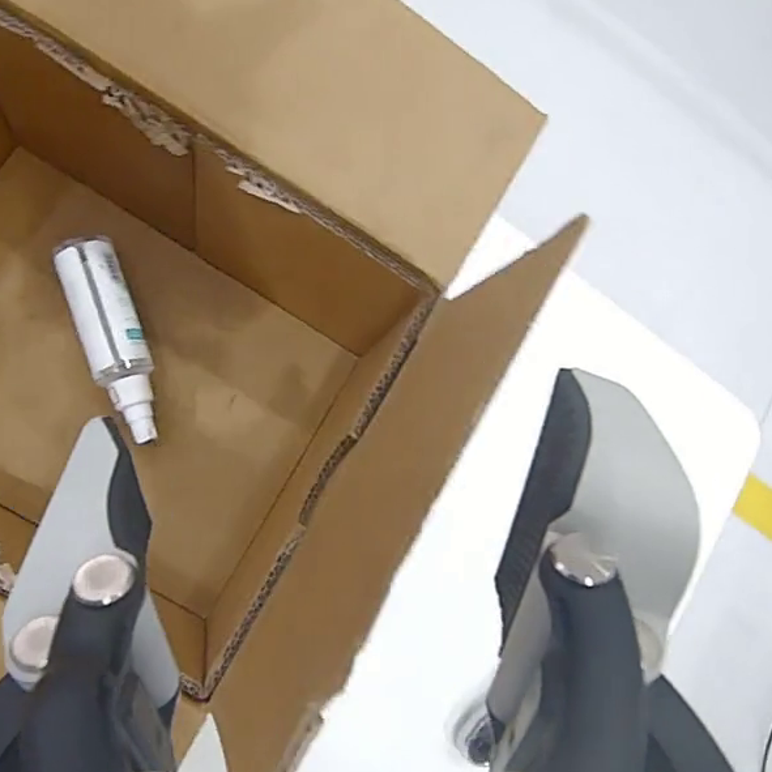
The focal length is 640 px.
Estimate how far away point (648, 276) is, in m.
1.339
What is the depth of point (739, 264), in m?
1.410
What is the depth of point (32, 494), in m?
0.407
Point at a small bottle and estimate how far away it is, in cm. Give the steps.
Position in the image: (86, 267)
Edges: (78, 239), (148, 442)
Apparent span = √((148 − 78)² + (442 − 239)²) = 215 px
True span ≈ 13.8 cm
Distance = focal length × true span / apparent span = 640 × 13.8 / 215 = 41.1 cm
